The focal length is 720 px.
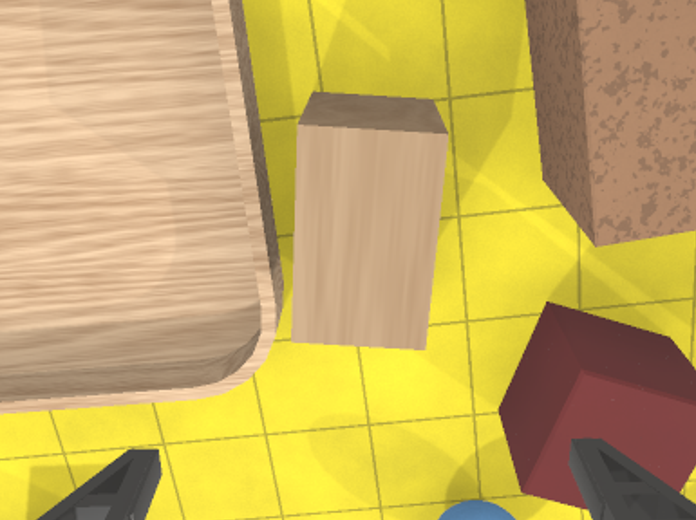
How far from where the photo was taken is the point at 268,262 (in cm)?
25.8

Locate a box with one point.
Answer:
(682, 27)

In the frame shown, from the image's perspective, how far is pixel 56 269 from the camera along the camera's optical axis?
0.285m

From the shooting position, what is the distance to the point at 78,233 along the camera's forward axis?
10.99 inches

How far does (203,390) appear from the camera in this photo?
280 mm

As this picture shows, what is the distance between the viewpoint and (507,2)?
244mm

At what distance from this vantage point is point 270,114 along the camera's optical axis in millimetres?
262

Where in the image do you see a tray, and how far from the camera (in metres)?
(18,159), 0.268 metres

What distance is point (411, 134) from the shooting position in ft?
0.675

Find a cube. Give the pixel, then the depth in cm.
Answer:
(604,399), 24.2 cm

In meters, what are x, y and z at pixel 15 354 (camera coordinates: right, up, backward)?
(-0.137, -0.039, -0.301)

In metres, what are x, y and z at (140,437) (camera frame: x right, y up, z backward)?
(-0.091, -0.078, -0.319)

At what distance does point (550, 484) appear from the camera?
0.839ft

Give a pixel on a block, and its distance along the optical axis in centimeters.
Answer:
(366,219), 21.6 centimeters
